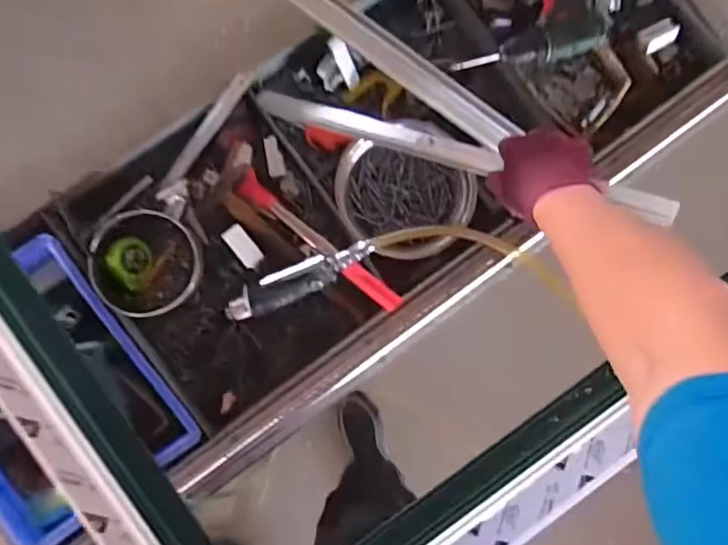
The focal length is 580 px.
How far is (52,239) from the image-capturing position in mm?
773

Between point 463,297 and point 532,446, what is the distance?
0.669 ft

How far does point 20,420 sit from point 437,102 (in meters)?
0.676

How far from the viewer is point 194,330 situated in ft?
2.878

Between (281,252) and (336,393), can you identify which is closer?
(336,393)

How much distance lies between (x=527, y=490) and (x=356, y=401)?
89.2 cm

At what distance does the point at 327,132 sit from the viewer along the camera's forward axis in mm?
884

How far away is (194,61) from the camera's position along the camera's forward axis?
5.059 ft

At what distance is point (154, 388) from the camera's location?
2.557 ft

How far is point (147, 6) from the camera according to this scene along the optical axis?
1408 millimetres

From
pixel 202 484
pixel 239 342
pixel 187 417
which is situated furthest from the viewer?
pixel 239 342

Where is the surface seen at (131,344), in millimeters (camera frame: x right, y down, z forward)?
(-323, 100, 803)

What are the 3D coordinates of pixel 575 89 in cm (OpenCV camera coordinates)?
(33.1, -28.7, 91.0)

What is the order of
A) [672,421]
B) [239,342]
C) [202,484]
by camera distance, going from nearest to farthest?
[672,421] → [202,484] → [239,342]

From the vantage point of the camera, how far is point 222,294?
0.887 meters

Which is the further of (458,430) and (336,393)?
(458,430)

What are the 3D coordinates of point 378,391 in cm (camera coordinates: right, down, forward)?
(3.5, 28.2, 137.5)

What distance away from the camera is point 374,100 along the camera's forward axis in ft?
3.021

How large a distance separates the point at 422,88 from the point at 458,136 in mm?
90

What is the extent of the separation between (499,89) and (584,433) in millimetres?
568

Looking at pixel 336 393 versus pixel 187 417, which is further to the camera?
pixel 187 417

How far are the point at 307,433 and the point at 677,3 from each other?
112.2 centimetres

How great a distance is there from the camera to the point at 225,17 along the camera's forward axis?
59.67 inches
